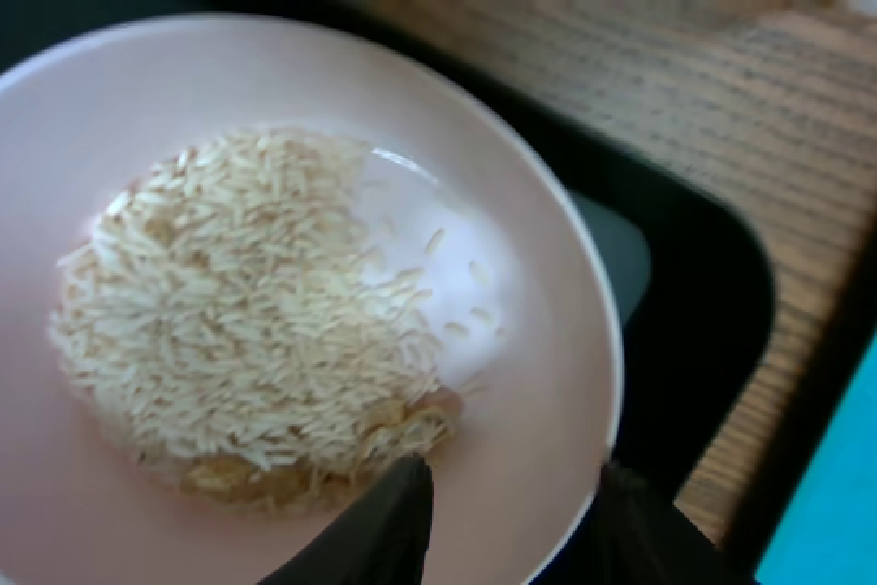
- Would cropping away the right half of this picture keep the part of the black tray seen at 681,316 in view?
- No.
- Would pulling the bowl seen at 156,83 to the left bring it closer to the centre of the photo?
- No.
